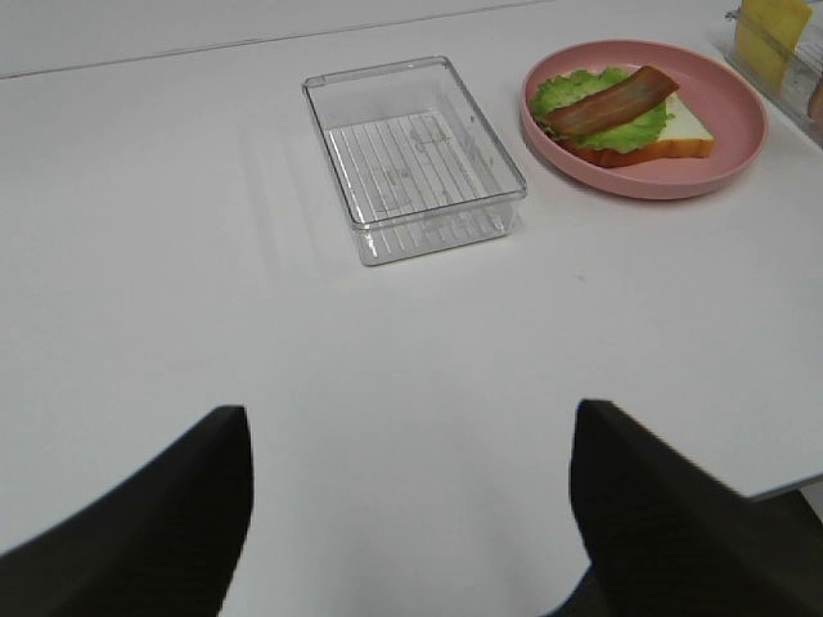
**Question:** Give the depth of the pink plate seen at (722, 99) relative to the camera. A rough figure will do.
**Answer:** Around 59 cm

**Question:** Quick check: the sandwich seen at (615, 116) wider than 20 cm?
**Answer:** No

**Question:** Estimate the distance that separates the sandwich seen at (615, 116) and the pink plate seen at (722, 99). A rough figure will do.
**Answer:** Around 12 cm

